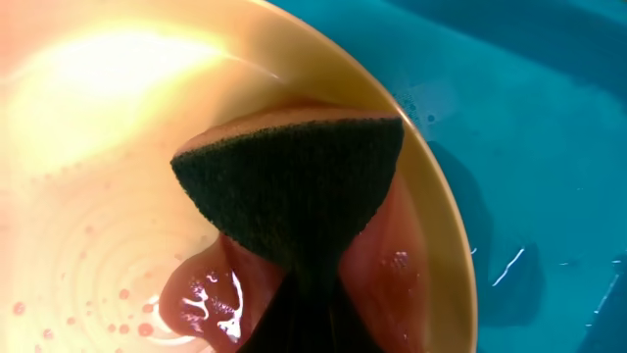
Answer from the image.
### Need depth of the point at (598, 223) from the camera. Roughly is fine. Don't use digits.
Ninety-nine millimetres

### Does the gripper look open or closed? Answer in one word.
Closed

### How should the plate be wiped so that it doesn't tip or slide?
Gently, with light, even pressure

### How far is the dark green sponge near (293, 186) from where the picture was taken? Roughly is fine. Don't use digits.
Seventy-five millimetres

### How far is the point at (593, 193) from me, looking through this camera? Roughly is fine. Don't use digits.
Ninety-eight millimetres

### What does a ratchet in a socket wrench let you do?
Turn a fastener without repositioning the wrench

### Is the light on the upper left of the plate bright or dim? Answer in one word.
Bright

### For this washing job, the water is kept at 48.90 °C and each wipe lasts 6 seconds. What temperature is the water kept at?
The water is kept at 48.90 °C.

